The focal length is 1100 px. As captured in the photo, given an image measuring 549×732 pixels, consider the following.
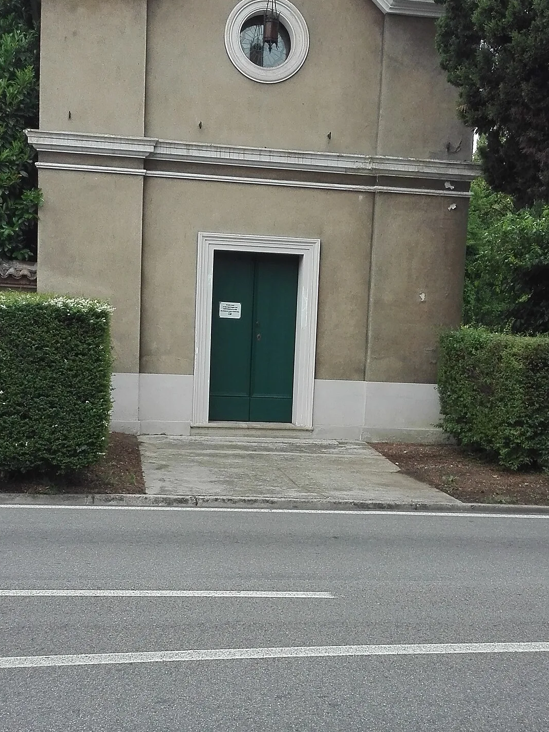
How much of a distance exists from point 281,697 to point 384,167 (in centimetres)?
1230

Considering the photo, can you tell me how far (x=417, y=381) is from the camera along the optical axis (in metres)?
17.1

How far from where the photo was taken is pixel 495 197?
65.6 ft

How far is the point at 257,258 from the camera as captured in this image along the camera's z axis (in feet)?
55.8

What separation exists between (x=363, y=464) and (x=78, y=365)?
459 centimetres

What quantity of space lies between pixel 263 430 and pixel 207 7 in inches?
248

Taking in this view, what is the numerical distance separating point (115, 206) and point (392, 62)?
472 centimetres

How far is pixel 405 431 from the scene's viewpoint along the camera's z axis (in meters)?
17.0

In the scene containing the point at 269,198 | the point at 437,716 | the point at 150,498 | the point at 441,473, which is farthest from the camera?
the point at 269,198

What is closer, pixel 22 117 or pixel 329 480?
pixel 329 480

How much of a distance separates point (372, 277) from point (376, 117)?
7.99 ft

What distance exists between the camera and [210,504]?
11835 millimetres

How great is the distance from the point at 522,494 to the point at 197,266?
6.25 meters

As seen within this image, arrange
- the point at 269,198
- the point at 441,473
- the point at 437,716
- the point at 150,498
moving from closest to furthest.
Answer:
the point at 437,716 < the point at 150,498 < the point at 441,473 < the point at 269,198

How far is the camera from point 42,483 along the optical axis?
12153mm

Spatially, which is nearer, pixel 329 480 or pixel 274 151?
pixel 329 480

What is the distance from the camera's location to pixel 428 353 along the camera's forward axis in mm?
17086

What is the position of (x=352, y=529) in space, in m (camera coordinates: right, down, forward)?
(0.76, 1.60, 10.61)

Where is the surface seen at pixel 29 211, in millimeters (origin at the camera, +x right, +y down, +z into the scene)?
(-4069, -2569, 18597)

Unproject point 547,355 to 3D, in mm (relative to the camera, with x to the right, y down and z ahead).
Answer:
(3411, -129, 13619)

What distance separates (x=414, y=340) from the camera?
17.0 m

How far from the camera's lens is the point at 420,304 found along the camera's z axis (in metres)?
17.0
